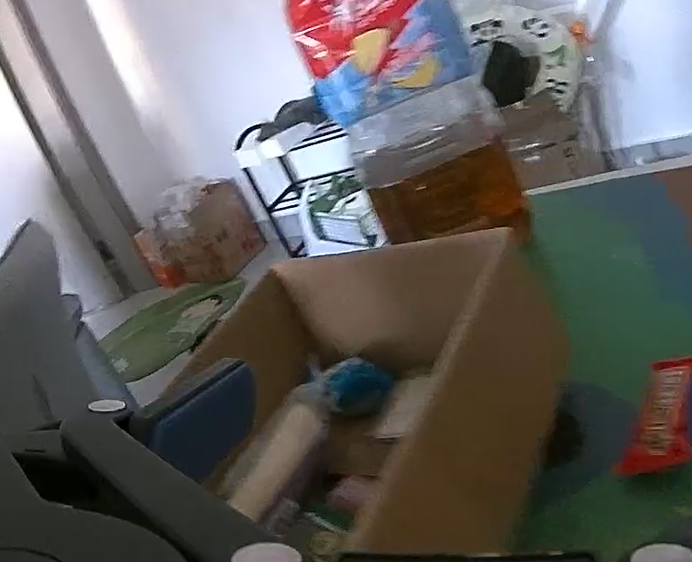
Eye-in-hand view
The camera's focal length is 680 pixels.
Operator: What's the 3D distance the point at (637, 106) to the red bar wrapper at pixel (662, 412)? Measure in m. Roughly is fine. Return JSON.
Robot: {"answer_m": 1.8}
Operator: What's the 3D distance the point at (182, 306) to the point at (303, 518)? Measure in m. Roughly is fine. Return JSON.
Robot: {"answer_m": 2.4}
Operator: What's the 3D distance the point at (207, 87) to the point at (196, 283)? Measure in m. Roughly is fine. Return JSON.
Robot: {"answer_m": 0.8}
Operator: What's the 3D distance the point at (475, 501) to the point at (150, 349)? Measure in m. Roughly is fine. Return JSON.
Robot: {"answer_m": 2.3}
Operator: Need to know the nearer one: the point at (196, 283) or the red bar wrapper at pixel (662, 412). Return JSON.
Robot: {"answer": "red bar wrapper at pixel (662, 412)"}
Operator: Which one is deeper in the image, the point at (150, 349) or the point at (303, 518)? Return JSON.
Robot: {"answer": "point at (150, 349)"}
Operator: what depth is the point at (637, 106) at
Measure in m. Roughly is fine. Return JSON.
Robot: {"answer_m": 1.8}
